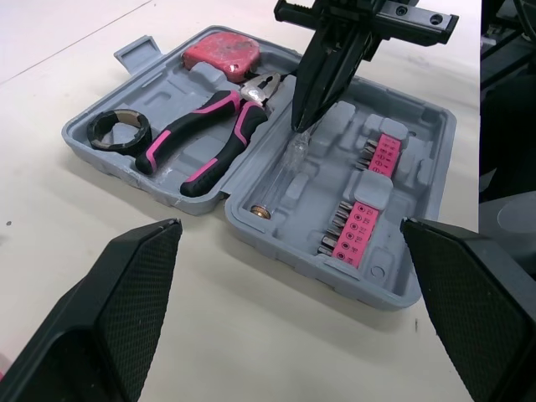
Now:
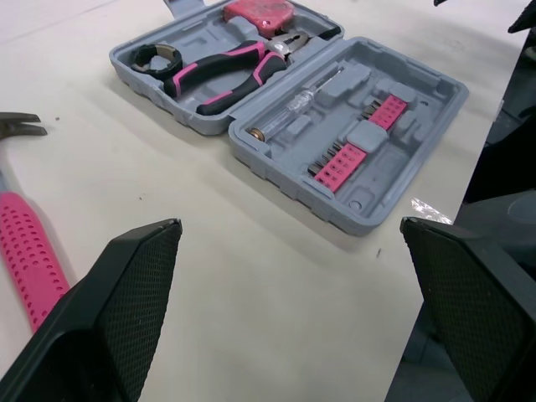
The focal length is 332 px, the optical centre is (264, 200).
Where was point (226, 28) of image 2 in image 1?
[190, 77]
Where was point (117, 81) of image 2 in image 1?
[76, 159]
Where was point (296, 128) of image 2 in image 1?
[295, 192]
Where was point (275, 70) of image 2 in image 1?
[256, 123]
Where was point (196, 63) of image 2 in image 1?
[168, 129]
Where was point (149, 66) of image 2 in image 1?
[112, 137]
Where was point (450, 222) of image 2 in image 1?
hidden
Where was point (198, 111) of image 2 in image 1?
[183, 191]
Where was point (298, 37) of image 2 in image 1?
[271, 78]
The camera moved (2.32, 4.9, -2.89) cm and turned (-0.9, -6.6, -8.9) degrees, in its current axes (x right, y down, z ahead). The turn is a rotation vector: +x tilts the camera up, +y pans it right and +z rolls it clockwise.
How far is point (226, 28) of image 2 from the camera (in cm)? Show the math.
Same point in image 1: (190, 77)
Lens distortion: small
Without the rotation = (190, 77) rotated by (0.9, 6.6, 8.9) degrees = (249, 66)
Disparity in y = 66 − 28 = 38 px
Pixels from centre = 66 − 200 = -134 px
Depth = (focal length × move down − pixels from centre × move ahead) / disparity = (332 × 4.9 − (-134) × (-2.89)) / 38 = (1626.8 − 387.26) / 38 = 1239.54 / 38 = 32.6 cm
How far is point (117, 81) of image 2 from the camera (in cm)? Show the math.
Same point in image 1: (76, 159)
Lens distortion: small
Without the rotation = (76, 159) rotated by (0.9, 6.6, 8.9) degrees = (131, 132)
Disparity in y = 132 − 81 = 51 px
Pixels from centre = 132 − 200 = -68 px
Depth = (focal length × move down − pixels from centre × move ahead) / disparity = (332 × 4.9 − (-68) × (-2.89)) / 51 = (1626.8 − 196.52) / 51 = 1430.28 / 51 = 28.0 cm
